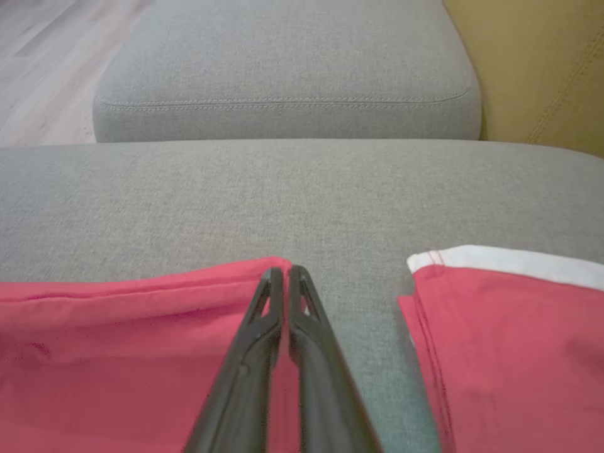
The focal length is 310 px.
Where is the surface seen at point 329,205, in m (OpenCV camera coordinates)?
(0.020, -0.015, 0.235)

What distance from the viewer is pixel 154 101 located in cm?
40.4

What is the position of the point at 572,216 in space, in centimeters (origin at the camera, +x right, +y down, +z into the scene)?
(20.0, -0.8, 23.8)

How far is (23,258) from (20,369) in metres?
0.085

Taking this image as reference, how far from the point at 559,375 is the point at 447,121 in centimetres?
35.2

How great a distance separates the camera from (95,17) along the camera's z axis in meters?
1.464

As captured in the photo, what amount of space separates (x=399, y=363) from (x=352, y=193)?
12.9 cm

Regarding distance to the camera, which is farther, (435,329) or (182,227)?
(182,227)

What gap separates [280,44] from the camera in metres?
0.427

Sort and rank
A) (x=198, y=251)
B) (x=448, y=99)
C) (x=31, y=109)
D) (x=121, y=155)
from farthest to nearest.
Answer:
(x=31, y=109) → (x=448, y=99) → (x=121, y=155) → (x=198, y=251)

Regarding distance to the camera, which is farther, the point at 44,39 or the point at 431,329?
the point at 44,39

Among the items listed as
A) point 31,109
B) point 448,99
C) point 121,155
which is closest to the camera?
point 121,155

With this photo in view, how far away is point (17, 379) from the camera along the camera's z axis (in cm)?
14.9

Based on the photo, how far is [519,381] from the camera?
4.84 inches

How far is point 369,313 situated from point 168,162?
21.9 centimetres

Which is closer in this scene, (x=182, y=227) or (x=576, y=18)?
(x=182, y=227)

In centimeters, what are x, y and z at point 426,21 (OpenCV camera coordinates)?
(18.0, -29.7, 47.9)

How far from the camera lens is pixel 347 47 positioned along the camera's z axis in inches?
16.58

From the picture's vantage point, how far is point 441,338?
137 millimetres

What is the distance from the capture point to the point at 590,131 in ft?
1.172

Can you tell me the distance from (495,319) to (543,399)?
3.4 centimetres

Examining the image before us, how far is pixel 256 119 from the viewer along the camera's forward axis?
15.78 inches

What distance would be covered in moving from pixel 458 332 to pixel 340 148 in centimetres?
20.3
